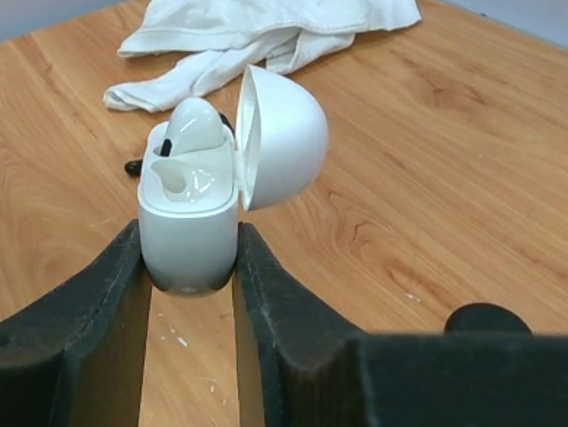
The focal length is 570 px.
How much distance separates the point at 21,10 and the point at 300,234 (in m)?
0.523

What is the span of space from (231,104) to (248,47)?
71mm

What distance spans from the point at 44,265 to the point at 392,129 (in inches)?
12.44

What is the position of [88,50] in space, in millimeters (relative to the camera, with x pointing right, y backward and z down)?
(-234, -646, -195)

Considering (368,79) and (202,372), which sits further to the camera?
(368,79)

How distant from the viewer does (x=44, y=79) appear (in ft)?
1.972

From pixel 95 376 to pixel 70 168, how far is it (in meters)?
0.450

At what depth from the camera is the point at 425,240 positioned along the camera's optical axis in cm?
42.4

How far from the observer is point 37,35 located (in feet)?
2.220

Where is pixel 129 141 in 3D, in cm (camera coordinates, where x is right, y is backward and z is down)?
(-14.4, -51.4, -6.7)

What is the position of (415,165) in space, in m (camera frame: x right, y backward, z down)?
(0.107, -0.483, -0.040)

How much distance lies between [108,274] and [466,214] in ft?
1.238

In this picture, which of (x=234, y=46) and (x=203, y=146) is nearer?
(x=203, y=146)

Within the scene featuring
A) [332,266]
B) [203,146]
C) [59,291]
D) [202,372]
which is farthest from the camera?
[332,266]

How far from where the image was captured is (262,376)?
72 mm

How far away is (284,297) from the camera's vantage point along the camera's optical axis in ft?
0.320

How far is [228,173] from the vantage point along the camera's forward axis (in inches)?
4.49

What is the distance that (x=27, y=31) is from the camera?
0.714 metres

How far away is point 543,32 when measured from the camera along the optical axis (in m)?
0.657

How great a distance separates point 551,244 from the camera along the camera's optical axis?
0.420m

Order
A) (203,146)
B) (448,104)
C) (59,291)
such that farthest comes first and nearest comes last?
(448,104) → (203,146) → (59,291)

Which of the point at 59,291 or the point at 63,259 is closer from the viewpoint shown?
the point at 59,291

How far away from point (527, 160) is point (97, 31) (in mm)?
510
